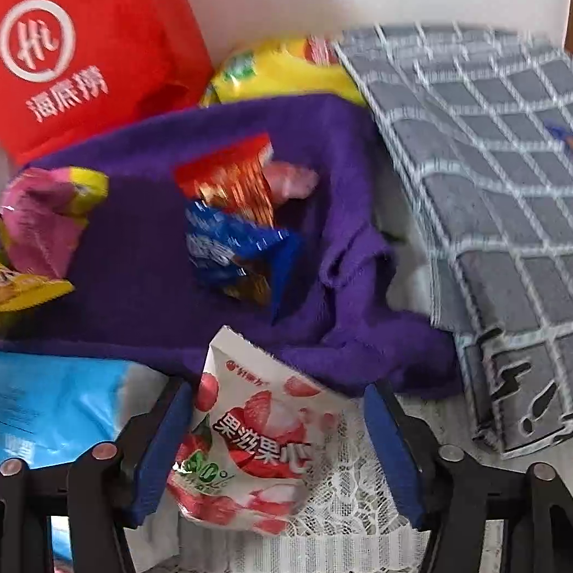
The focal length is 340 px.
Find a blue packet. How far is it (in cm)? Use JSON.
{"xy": [239, 258], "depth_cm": 15.1}
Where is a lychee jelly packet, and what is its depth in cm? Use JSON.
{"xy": [251, 446], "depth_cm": 11.3}
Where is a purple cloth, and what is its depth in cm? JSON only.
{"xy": [138, 305], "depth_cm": 19.3}
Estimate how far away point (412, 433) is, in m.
0.08
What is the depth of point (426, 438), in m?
0.08
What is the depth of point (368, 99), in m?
0.17
